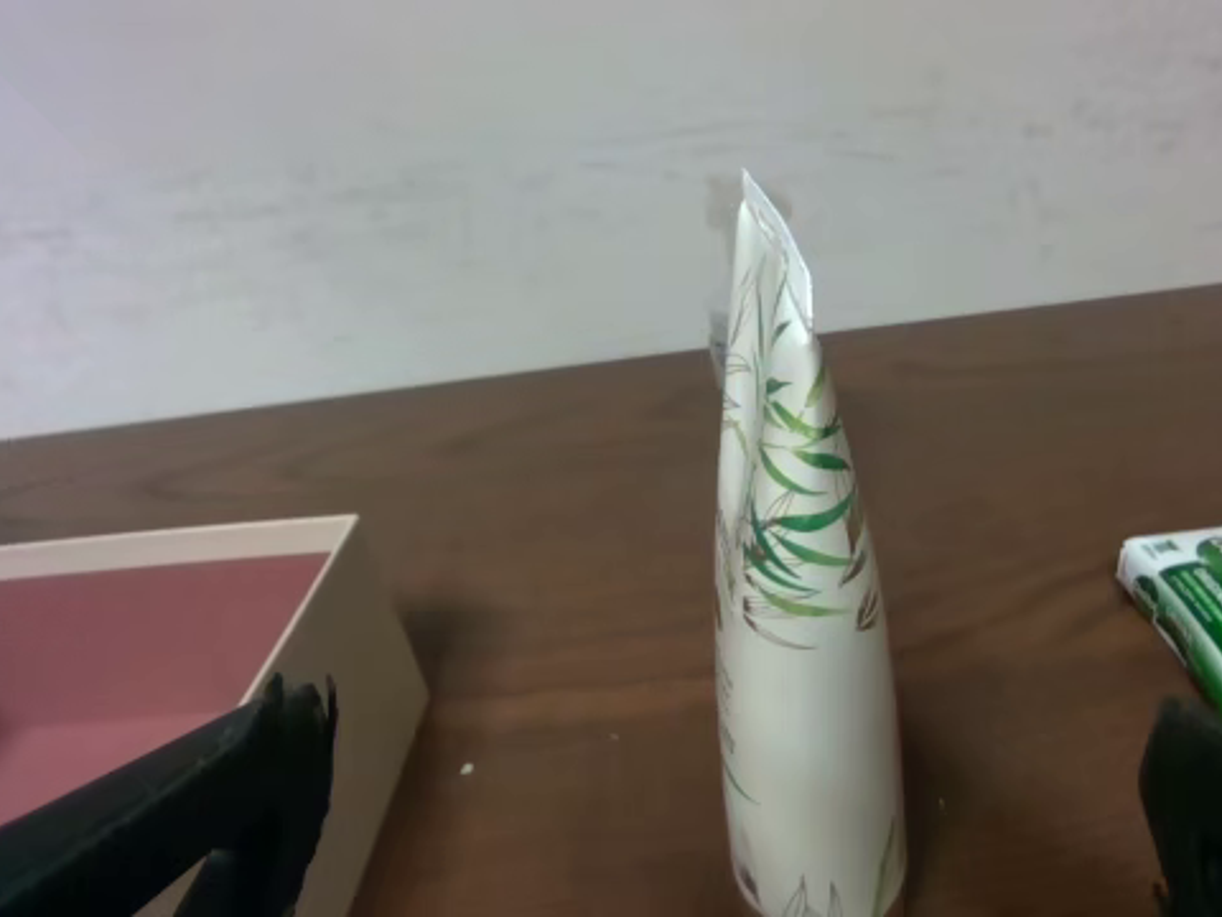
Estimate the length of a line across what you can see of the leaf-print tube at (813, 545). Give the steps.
Actual span ≈ 3.2 cm
Edges: (718, 552), (868, 542)
Apparent span = √((868 − 718)² + (552 − 542)²) = 150 px
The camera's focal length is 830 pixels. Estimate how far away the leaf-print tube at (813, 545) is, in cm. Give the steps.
Distance from the camera = focal length × actual span ÷ apparent span = 830 × 3.2 ÷ 150 = 17.7 cm
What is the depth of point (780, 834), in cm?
19.7
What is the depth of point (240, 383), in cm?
58.8
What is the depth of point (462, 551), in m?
0.423
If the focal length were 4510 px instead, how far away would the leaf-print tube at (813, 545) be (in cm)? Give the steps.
Distance from the camera = focal length × actual span ÷ apparent span = 4510 × 3.2 ÷ 150 = 96.2 cm
